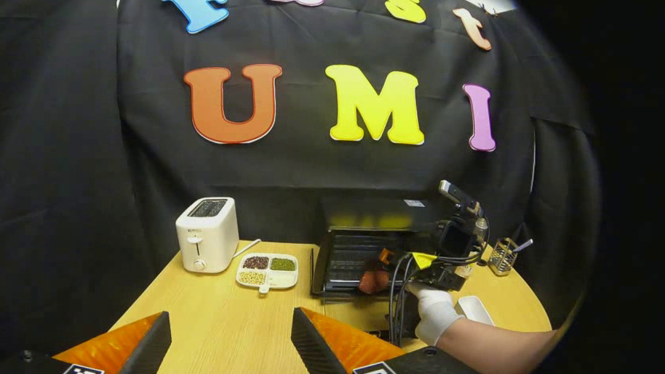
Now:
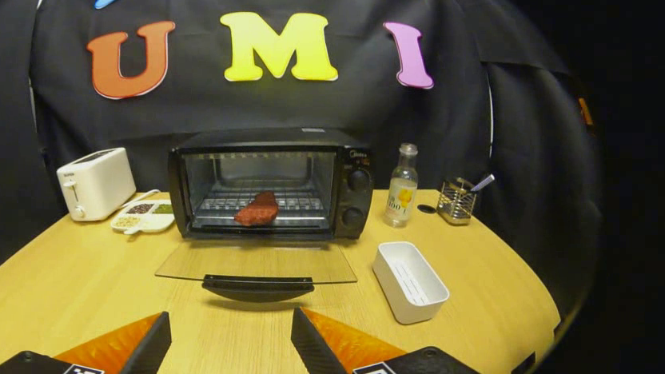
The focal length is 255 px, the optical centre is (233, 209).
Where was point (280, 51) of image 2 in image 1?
[379, 112]
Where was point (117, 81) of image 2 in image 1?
[221, 124]
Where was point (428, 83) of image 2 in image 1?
[491, 146]
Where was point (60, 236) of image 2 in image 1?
[175, 286]
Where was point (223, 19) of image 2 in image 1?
[328, 71]
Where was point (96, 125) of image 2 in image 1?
[194, 166]
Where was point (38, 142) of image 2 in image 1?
[127, 177]
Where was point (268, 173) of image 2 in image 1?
hidden
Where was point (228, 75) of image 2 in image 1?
[333, 133]
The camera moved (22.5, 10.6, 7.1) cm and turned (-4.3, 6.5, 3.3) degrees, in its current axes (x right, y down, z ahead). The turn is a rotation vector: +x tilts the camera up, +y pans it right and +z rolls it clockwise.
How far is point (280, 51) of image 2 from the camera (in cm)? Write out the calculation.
In image 1: (379, 112)
Lens distortion: too large to triangulate
Depth ≈ 60.3 cm
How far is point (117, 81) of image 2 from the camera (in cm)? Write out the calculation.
In image 1: (221, 124)
Lens distortion: too large to triangulate
Depth ≈ 65.4 cm
